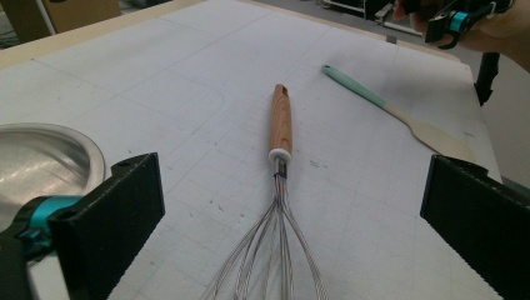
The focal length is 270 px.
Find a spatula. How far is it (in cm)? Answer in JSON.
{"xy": [429, 134], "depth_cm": 29.3}
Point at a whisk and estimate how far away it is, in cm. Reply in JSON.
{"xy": [279, 215], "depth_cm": 19.7}
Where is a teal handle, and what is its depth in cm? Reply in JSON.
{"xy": [330, 71], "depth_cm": 36.1}
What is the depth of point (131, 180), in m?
0.076
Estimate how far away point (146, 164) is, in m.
0.085
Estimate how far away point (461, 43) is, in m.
0.336
